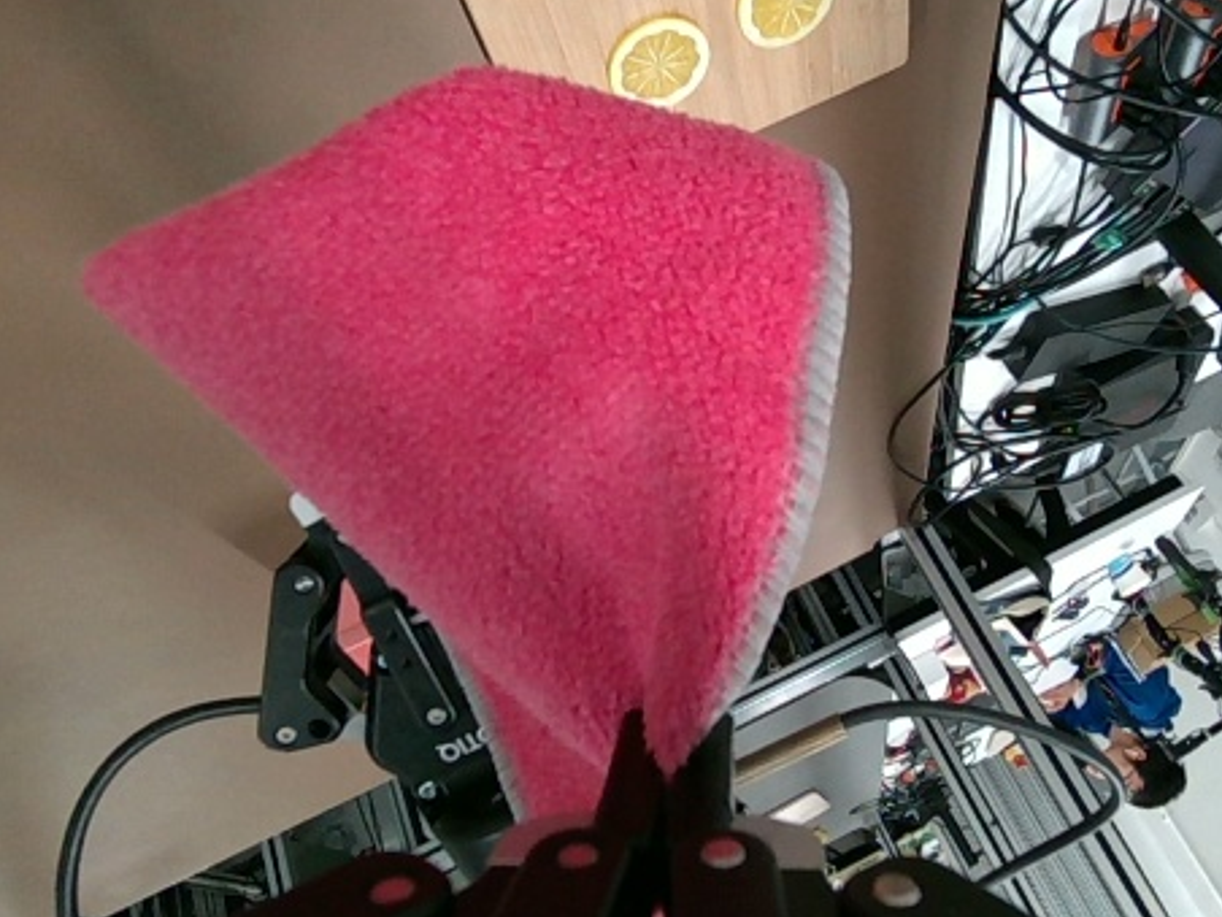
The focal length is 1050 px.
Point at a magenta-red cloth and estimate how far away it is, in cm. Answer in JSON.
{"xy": [520, 323], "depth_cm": 19.1}
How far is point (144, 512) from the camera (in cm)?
64.2
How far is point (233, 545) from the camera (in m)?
0.703
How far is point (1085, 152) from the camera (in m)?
0.760
